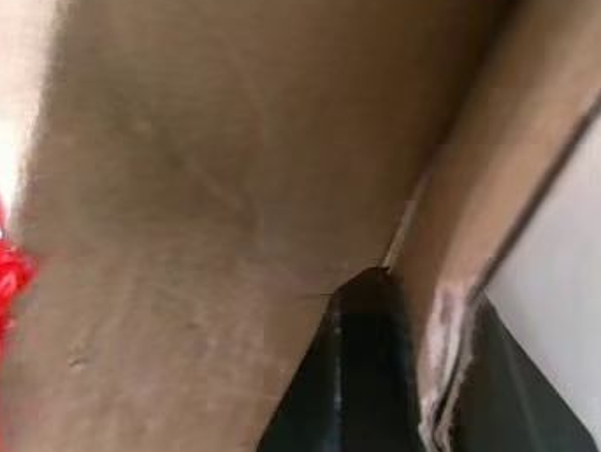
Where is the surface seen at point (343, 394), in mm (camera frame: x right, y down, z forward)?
(4, 16, 65)

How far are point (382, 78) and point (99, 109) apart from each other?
3.0cm

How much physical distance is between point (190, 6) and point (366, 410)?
0.136ft

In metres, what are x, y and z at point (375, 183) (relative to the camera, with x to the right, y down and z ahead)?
(0.009, -0.005, 0.087)

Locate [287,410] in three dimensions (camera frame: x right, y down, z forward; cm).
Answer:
(-0.1, 1.8, 6.9)

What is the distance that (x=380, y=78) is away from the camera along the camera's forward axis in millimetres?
78

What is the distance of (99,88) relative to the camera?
6.9cm

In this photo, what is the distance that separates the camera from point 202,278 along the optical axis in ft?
0.284

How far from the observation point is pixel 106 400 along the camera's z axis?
0.294ft

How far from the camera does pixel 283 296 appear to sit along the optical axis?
9.5cm

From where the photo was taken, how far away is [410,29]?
75 millimetres

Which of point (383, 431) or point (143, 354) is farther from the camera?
point (143, 354)

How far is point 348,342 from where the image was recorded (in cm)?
7.4

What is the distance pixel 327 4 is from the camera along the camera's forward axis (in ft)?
0.233

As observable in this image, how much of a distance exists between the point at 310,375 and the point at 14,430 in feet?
0.127

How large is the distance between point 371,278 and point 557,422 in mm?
31

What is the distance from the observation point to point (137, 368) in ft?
0.294

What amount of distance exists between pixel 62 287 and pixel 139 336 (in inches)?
0.48

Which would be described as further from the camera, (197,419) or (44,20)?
(197,419)

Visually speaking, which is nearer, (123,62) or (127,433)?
(123,62)

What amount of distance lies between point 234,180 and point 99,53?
20 millimetres
